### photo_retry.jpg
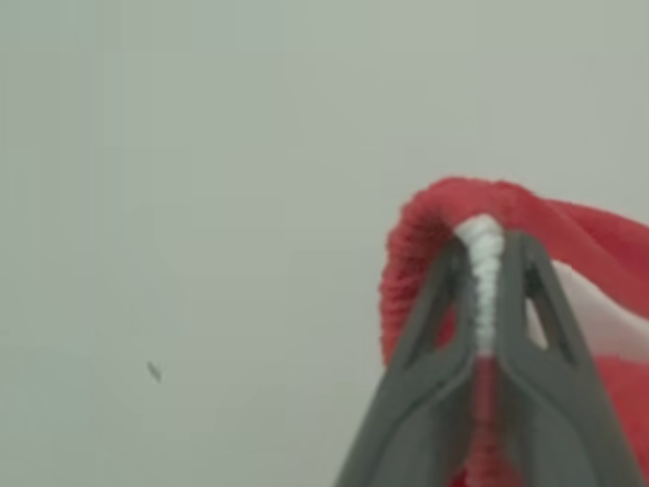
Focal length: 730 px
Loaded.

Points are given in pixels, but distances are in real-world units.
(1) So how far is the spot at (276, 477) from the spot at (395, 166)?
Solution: 0.166 m
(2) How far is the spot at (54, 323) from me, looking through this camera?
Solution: 0.334 m
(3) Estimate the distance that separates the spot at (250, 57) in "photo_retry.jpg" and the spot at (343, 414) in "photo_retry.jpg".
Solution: 0.181 m
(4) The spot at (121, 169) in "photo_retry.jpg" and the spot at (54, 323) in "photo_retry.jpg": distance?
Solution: 0.072 m
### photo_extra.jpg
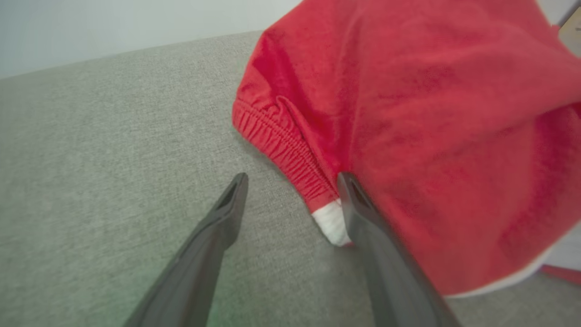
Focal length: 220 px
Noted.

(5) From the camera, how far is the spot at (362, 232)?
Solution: 0.077 m
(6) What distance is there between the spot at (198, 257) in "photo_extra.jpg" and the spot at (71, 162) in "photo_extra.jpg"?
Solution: 0.107 m
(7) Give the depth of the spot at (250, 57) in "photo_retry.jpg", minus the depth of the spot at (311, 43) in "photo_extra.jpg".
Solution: 0.232 m
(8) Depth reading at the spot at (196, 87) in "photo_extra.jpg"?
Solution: 0.160 m
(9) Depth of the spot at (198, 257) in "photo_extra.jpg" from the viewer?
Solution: 0.067 m
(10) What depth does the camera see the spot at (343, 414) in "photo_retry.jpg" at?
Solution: 0.374 m
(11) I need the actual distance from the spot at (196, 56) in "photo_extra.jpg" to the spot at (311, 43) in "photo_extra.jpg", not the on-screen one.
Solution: 0.129 m
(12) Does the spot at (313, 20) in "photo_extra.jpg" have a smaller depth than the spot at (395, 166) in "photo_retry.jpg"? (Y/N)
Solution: Y
